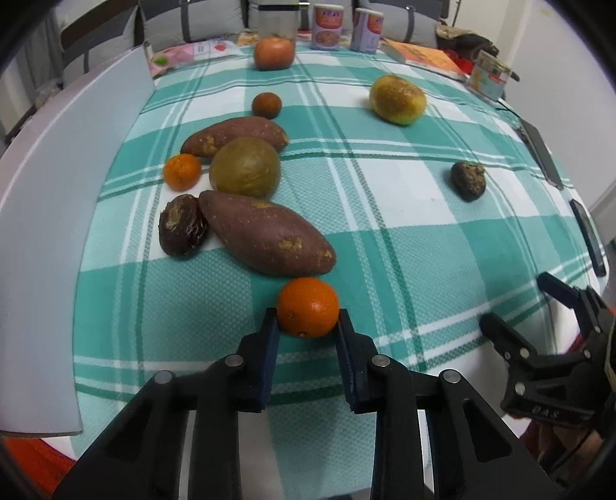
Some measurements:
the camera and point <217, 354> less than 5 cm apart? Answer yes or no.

No.

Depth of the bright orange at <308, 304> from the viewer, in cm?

10.5 cm.

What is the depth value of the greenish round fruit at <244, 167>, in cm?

13.2 cm.

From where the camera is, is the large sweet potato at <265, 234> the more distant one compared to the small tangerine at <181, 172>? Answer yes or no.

No.

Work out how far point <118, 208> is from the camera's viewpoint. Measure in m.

0.164 m.

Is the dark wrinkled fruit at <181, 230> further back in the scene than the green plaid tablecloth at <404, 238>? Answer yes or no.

No.

